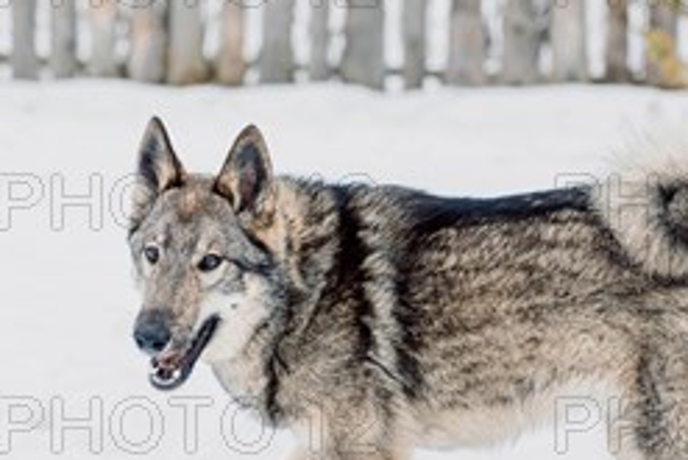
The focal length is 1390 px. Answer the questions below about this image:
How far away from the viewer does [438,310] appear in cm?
391

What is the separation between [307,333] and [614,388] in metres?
0.88

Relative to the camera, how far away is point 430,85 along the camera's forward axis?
28.0ft

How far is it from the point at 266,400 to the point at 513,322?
0.77 meters

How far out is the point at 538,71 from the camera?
8259 millimetres

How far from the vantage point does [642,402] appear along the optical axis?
3690 mm

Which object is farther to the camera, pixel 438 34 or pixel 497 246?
pixel 438 34

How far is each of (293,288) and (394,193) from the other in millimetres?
436

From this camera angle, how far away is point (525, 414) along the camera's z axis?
3860 millimetres

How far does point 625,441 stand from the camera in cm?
374

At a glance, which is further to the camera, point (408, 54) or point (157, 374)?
point (408, 54)

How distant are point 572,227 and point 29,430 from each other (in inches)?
81.7

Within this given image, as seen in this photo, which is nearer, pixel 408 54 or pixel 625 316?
pixel 625 316

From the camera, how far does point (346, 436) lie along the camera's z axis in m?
3.92

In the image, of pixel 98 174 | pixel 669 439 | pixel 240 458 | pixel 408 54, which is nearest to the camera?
pixel 669 439

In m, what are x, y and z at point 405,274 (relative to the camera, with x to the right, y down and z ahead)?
(0.17, 0.13, 3.99)

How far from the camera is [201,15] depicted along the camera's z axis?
853cm

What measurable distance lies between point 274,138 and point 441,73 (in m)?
1.44

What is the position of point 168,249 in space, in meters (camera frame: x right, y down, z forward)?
(-0.52, 0.06, 4.11)

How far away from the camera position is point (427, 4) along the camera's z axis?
824 centimetres

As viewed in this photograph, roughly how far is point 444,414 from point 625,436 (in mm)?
503

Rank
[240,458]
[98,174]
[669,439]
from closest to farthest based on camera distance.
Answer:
[669,439], [240,458], [98,174]

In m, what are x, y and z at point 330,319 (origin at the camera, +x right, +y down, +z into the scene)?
(-0.04, 0.26, 4.03)
